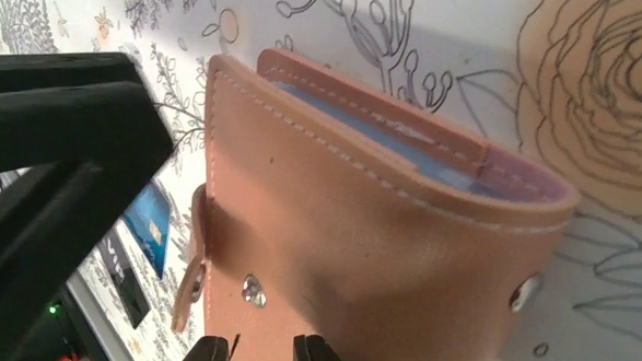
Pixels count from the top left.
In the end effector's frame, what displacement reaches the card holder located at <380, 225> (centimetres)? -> right: 1.8 / up: 3.4 / back: 0.5
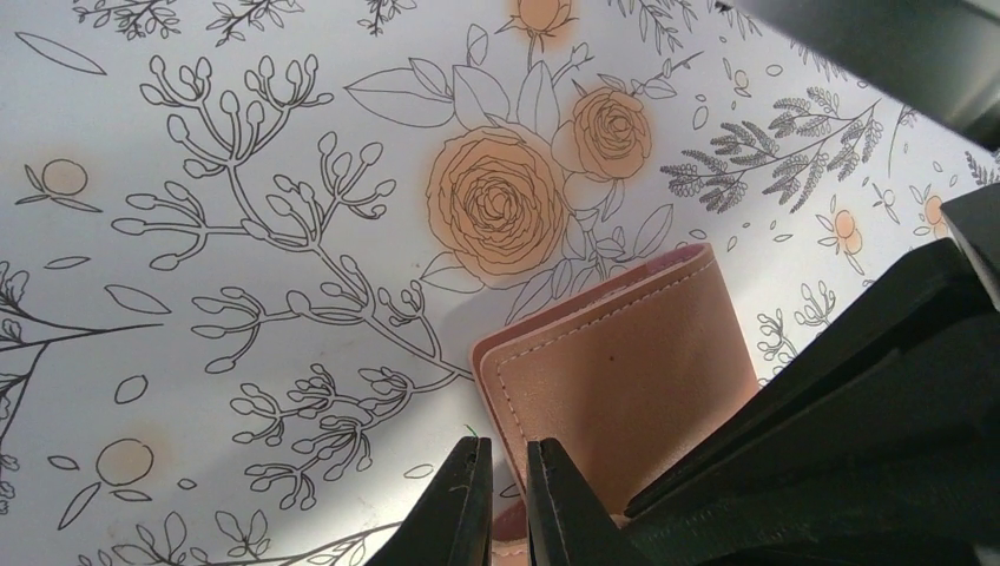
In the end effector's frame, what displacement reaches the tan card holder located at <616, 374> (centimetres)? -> right: 2.4 / up: 0.2 / forward: 2.7
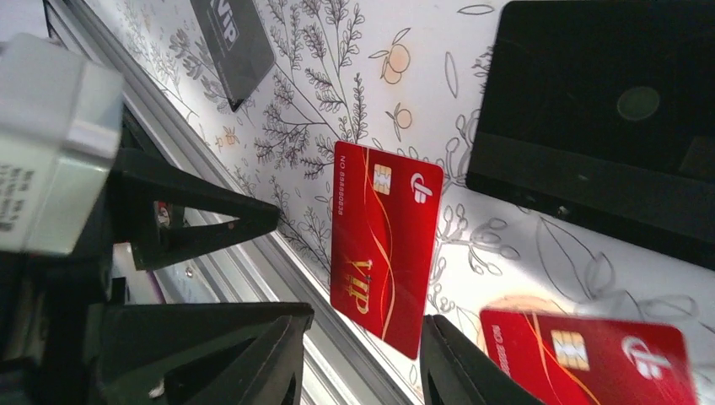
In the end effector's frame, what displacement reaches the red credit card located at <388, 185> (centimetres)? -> right: 0.8 / up: 1.8 / forward: 5.9
